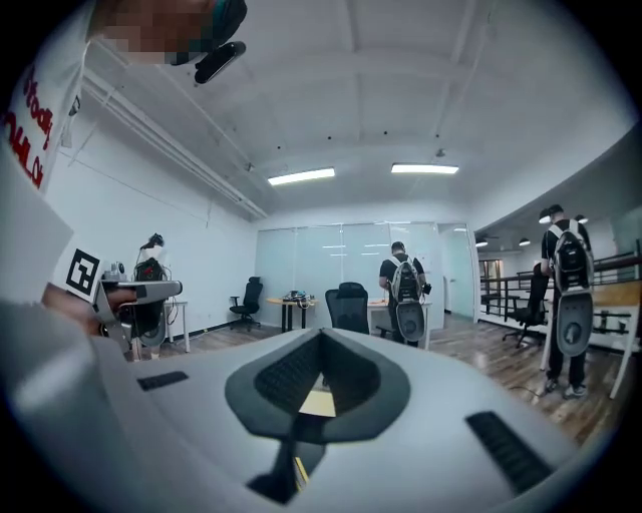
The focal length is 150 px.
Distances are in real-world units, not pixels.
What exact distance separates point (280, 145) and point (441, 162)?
334.8 cm

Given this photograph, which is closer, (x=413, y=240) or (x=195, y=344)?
(x=195, y=344)

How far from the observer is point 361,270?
306.7 centimetres

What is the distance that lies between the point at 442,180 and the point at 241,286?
5577 mm

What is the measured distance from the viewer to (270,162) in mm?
2926

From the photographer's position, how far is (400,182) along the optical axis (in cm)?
316.9

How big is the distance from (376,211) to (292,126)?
240.7cm

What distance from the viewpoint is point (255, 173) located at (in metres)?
3.049

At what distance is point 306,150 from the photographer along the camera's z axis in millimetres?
2680

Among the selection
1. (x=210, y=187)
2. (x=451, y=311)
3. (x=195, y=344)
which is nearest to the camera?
(x=195, y=344)

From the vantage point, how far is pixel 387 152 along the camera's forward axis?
2.515m

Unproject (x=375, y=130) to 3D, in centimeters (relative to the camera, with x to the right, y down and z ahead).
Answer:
(99.3, -224.4, 218.7)

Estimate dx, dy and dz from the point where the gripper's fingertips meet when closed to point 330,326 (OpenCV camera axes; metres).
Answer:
(0.220, 1.423, 2.891)

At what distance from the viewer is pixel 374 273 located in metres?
2.997

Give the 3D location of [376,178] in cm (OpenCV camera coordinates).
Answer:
(133.7, -182.3, 326.7)

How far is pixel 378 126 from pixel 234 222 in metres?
3.598

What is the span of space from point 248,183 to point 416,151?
384.9cm

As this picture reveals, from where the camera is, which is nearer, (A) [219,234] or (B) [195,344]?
(B) [195,344]

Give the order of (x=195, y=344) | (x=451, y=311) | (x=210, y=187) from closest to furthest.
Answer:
(x=195, y=344) < (x=210, y=187) < (x=451, y=311)

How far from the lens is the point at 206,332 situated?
235.7cm

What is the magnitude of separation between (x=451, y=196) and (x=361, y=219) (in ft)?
7.703

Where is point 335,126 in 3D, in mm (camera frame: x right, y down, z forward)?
(268, -2265, 2193)

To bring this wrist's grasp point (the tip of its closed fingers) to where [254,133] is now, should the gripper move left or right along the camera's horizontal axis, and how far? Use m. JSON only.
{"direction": "left", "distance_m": 1.214}

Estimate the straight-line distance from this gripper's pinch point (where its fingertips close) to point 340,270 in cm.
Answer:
310.4

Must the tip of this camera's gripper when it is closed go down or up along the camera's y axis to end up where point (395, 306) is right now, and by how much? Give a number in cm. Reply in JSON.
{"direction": "down", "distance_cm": 53.6}

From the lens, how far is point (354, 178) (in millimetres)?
3372
